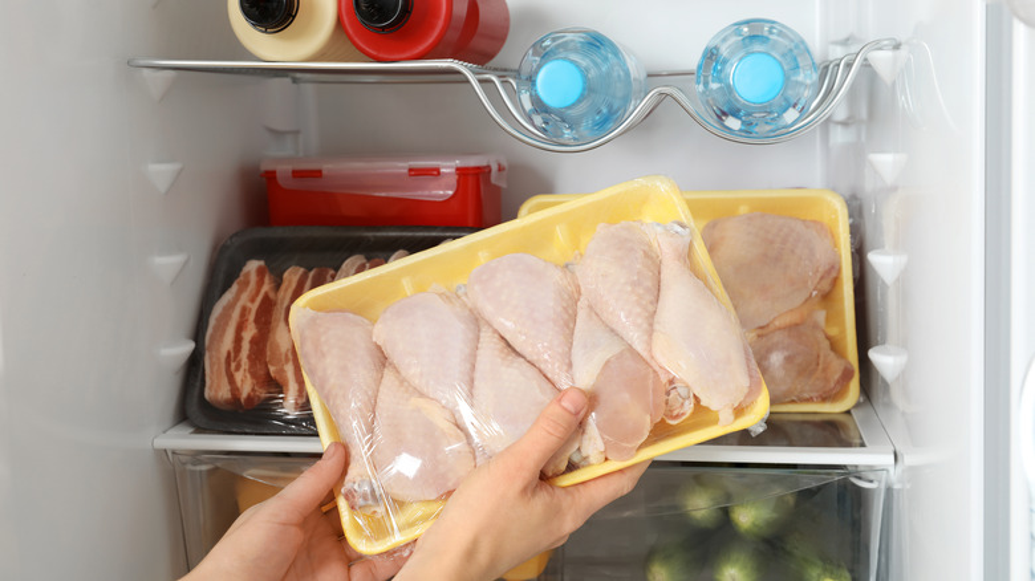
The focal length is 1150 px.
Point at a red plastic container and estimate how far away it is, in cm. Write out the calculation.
Position in the image: (385, 190)
Edges: (268, 193), (504, 185)
Apparent span = √((504 - 268)² + (193 - 185)²) = 236 px
True span ≈ 17.7 cm
Depth = focal length · true span / apparent span = 1150 · 17.7 / 236 = 86.2 cm
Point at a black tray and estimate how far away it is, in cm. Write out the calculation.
Position in the image: (277, 263)
Edges: (187, 417), (394, 226)
Apparent span = √((394 - 187)² + (417 - 226)²) = 282 px
True span ≈ 20.5 cm
Depth = focal length · true span / apparent span = 1150 · 20.5 / 282 = 83.6 cm
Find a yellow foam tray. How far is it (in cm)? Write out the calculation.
Position in the image: (552, 248)
Edges: (317, 423), (695, 232)
Apparent span = √((695 - 317)² + (423 - 232)²) = 424 px
True span ≈ 26.6 cm
Depth = focal length · true span / apparent span = 1150 · 26.6 / 424 = 72.1 cm
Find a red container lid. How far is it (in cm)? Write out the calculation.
Position in the image: (385, 175)
Edges: (263, 175), (504, 173)
Apparent span = √((504 - 263)² + (175 - 173)²) = 241 px
True span ≈ 18.0 cm
Depth = focal length · true span / apparent span = 1150 · 18.0 / 241 = 85.9 cm
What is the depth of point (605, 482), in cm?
66.5
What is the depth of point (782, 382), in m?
0.764
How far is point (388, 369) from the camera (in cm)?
68.6
